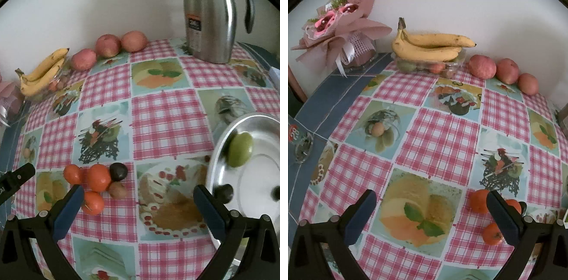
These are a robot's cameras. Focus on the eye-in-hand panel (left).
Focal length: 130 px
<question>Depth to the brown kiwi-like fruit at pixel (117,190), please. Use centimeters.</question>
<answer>The camera is separated from the brown kiwi-like fruit at pixel (117,190) by 16.3 cm.</answer>
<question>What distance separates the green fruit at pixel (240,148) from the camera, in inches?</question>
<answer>The z-distance from the camera to the green fruit at pixel (240,148) is 5.4 in.</answer>
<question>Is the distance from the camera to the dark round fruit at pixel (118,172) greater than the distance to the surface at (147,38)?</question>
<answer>Nope</answer>
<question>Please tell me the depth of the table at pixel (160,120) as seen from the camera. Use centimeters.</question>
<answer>Relative to the camera, the table at pixel (160,120) sits at a depth of 21.4 cm.</answer>
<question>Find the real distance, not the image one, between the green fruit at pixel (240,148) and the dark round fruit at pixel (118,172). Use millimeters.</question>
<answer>The green fruit at pixel (240,148) and the dark round fruit at pixel (118,172) are 170 mm apart.</answer>
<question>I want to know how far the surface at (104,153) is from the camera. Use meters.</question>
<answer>The estimated depth of the surface at (104,153) from the camera is 0.215 m.</answer>
